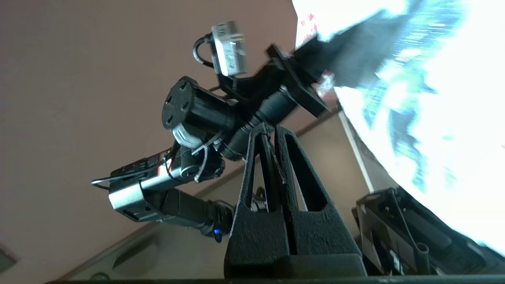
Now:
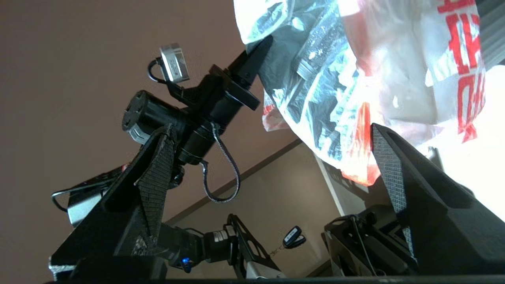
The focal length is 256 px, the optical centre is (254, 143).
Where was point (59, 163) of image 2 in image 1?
[98, 136]
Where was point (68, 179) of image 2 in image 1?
[106, 151]
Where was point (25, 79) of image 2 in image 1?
[63, 53]
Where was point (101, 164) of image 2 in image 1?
[135, 137]
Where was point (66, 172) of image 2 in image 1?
[104, 144]
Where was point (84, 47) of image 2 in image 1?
[115, 21]
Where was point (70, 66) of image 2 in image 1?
[103, 41]
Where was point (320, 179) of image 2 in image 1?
[350, 155]
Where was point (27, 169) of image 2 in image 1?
[69, 141]
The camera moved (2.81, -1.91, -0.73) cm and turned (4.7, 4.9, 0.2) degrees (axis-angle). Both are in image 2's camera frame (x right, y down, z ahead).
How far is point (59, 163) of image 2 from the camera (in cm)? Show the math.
Match in image 1: (98, 136)
Lens distortion: small
Without the rotation = (98, 136) rotated by (-4.7, -4.9, -0.2) degrees = (66, 158)
Disparity in x = 66 - 59 = 7 px, too small to triangulate
Estimated depth ≈ 75.3 cm
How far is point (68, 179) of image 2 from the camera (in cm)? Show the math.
Match in image 1: (106, 151)
Lens distortion: small
Without the rotation = (106, 151) rotated by (-4.7, -4.9, -0.2) degrees = (74, 174)
Disparity in x = 74 - 68 = 6 px, too small to triangulate
Estimated depth ≈ 76.5 cm
